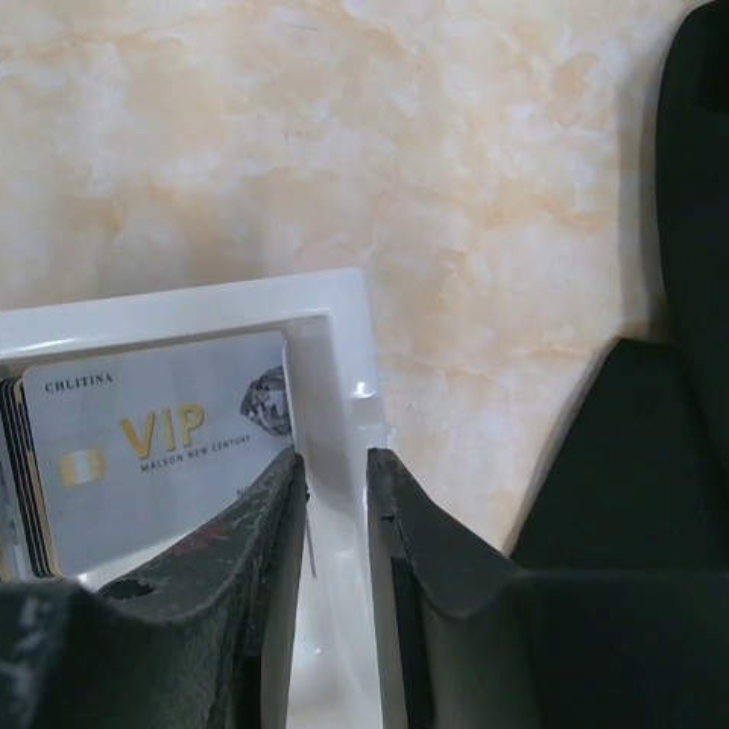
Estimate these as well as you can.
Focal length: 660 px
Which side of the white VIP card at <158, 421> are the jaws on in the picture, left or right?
right
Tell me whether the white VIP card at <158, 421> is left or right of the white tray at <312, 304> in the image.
left
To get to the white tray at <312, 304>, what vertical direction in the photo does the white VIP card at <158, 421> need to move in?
up
